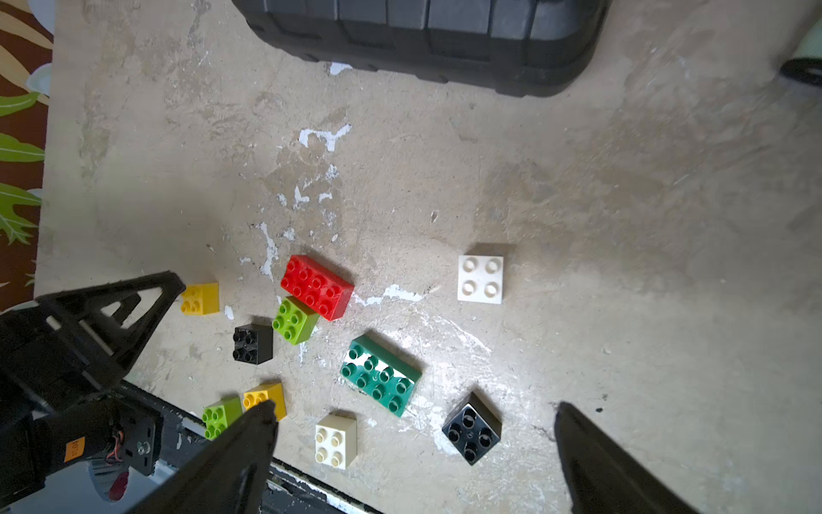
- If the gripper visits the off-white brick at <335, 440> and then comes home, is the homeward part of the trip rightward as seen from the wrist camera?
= yes
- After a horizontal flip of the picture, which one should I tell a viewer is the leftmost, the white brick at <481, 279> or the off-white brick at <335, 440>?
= the white brick
